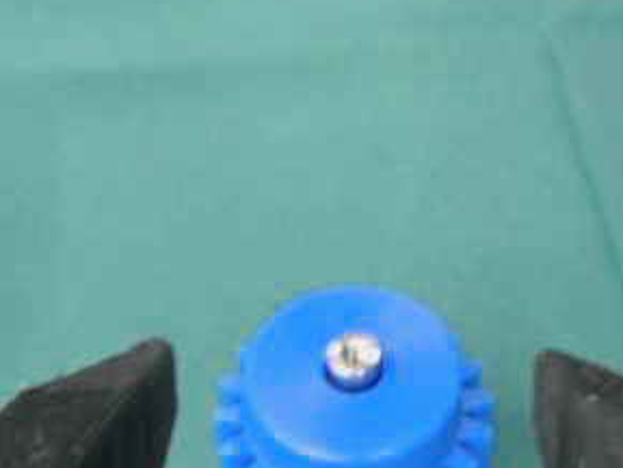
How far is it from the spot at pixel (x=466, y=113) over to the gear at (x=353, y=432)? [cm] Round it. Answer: Somewhere around 16 centimetres.
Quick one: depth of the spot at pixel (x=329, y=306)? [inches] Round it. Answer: 13 inches, roughly.
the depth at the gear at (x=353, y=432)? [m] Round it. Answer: It's roughly 0.30 metres from the lens.
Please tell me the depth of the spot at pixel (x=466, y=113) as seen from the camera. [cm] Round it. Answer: Roughly 43 centimetres.
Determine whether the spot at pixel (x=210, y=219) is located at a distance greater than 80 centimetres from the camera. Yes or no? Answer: No
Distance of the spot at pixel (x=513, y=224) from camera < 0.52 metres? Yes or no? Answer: Yes
